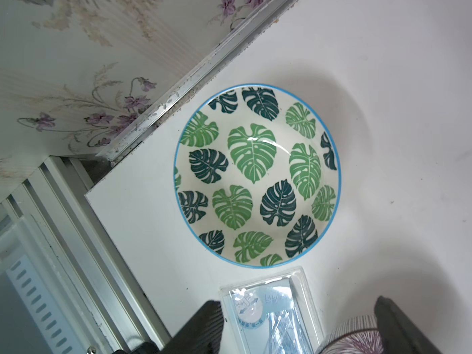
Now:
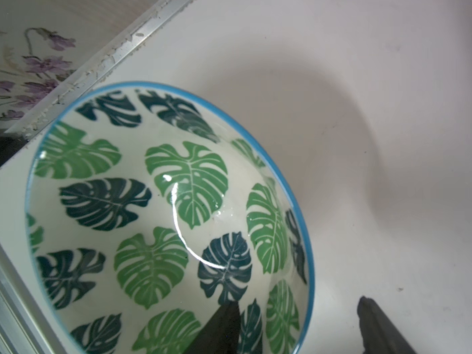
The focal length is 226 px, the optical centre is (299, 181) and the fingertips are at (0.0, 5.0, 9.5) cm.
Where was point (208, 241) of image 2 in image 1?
[265, 189]
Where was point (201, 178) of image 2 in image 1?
[258, 148]
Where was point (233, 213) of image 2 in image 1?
[280, 167]
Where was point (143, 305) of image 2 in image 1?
[232, 228]
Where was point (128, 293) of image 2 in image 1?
[222, 221]
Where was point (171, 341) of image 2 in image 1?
[254, 243]
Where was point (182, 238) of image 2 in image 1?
[249, 189]
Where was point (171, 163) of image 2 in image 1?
[240, 141]
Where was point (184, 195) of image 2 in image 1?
[248, 162]
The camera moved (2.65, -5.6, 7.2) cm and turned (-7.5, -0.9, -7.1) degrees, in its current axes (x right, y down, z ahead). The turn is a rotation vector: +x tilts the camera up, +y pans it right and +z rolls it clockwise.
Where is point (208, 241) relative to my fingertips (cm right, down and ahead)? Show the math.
Same point in image 1: (265, 189)
Lens distortion: small
Without the rotation = (265, 189) rotated by (7.5, 0.9, 7.1) degrees = (270, 155)
Shift in y = 155 - 241 = -86 px
Pixels from centre = 155 - 181 = -26 px
Depth = (focal length · move down - pixels from centre · move ahead) / shift = (226 · (-5.6) - (-26) · 7.2) / (-86) = (-1265.6 - (-187.2)) / (-86) = -1078.4 / (-86) = 12.5 cm
Right of the camera ≈ -5.1 cm
Down from the camera ≈ 3.1 cm
From the fingertips = (right, down, depth) - fingertips = (-5.1, 3.1, 12.5) - (0.0, 5.0, 9.5) = (-5.1, -1.9, 3.0) cm
Would closing now pinch that exact spot? no
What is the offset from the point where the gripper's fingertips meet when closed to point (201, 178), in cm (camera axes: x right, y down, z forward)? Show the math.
Same point in image 1: (258, 148)
Lens distortion: small
Without the rotation = (258, 148) rotated by (7.5, 0.9, 7.1) degrees = (267, 112)
Shift in x = 267 - 201 = 66 px
Pixels from centre = 267 - 299 = -32 px
Depth = (focal length · move right - pixels from centre · move ahead) / shift = (226 · 2.65 - (-32) · 7.2) / 66 = (598.9 - (-230.4)) / 66 = 829.3 / 66 = 12.6 cm
Right of the camera = (x - centre x) · depth / focal length = (201 - 299) · 12.6 / 226 = -5.5 cm
Down from the camera = (y - centre y) · depth / focal length = (178 - 181) · 12.6 / 226 = -0.2 cm
From the fingertips = (right, down, depth) - fingertips = (-5.5, -0.2, 12.6) - (0.0, 5.0, 9.5) = (-5.5, -5.2, 3.1) cm
Would closing now pinch that exact spot? no
